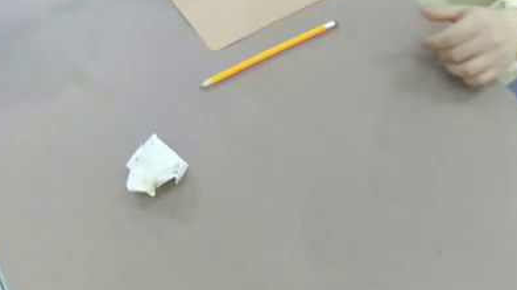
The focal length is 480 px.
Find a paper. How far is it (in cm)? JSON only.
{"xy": [153, 165], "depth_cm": 47.1}
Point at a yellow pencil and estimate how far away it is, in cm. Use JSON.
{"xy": [321, 29], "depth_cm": 54.4}
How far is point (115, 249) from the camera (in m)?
0.449
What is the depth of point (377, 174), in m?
0.483
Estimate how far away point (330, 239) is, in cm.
45.7
